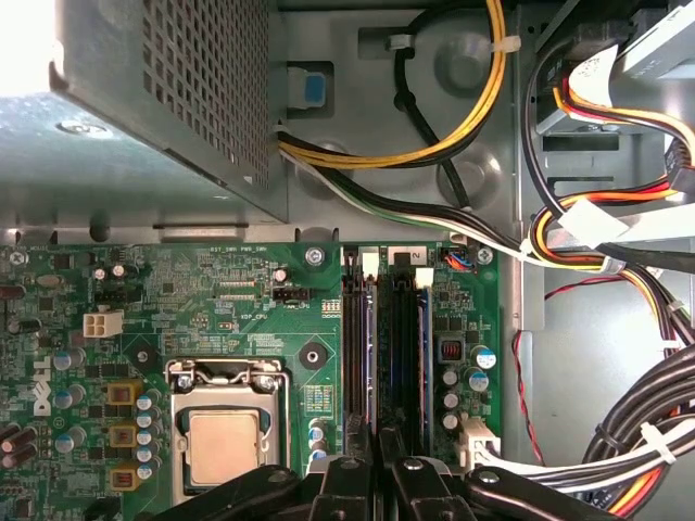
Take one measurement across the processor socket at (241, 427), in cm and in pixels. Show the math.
Physical size ≈ 4.9 cm
Endpoints: (172, 432), (288, 425)
Apparent size = √((288 − 172)² + (432 − 425)²) = 116 px
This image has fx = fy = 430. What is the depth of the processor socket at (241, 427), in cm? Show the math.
Depth = focal length × physical size ÷ apparent size = 430 × 4.9 ÷ 116 = 18.2 cm
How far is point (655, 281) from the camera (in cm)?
15.5
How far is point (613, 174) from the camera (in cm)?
18.7
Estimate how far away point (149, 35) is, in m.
0.066
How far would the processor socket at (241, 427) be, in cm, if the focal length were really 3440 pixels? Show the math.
Depth = focal length × physical size ÷ apparent size = 3440 × 4.9 ÷ 116 = 145.3 cm
